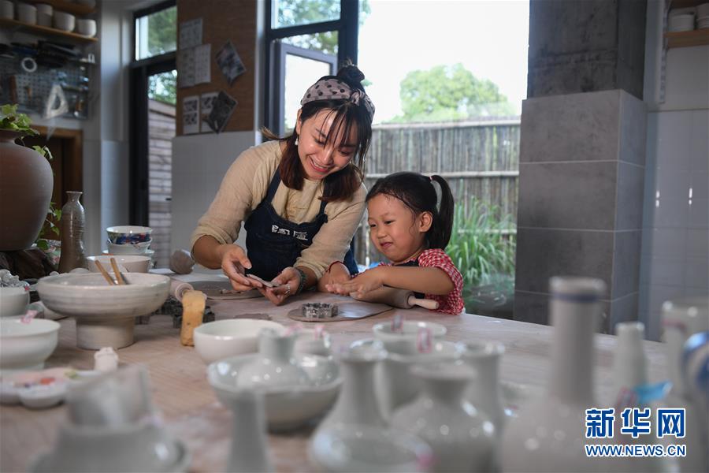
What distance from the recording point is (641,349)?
66 centimetres

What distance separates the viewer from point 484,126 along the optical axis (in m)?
5.15

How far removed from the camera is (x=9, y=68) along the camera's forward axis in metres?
4.75

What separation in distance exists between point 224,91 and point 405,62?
152 centimetres

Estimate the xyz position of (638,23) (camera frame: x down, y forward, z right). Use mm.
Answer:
(-1072, 2820, 1428)

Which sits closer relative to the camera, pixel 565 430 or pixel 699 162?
pixel 565 430

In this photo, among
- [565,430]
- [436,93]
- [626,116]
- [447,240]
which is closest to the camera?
[565,430]

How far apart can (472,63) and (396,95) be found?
719 millimetres

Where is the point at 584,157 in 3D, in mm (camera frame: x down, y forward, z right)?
(-378, 2676, 1096)

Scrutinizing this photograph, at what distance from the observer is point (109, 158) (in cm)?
552

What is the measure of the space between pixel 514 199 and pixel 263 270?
3.36m

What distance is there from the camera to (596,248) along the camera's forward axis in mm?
2662

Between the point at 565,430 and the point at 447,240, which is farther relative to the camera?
the point at 447,240

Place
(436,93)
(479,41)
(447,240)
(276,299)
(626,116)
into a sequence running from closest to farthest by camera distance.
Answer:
(276,299), (447,240), (626,116), (479,41), (436,93)

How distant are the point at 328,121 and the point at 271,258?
0.59 m

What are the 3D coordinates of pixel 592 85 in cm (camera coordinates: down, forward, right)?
(-71, 265, 113)

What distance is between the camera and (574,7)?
269 cm

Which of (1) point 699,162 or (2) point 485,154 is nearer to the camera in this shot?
(1) point 699,162

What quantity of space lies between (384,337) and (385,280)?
0.82 m

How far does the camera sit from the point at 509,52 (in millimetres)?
4281

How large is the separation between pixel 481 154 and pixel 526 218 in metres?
2.42

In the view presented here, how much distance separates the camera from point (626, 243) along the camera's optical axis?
9.02 feet

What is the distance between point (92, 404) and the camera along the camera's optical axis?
1.83 ft
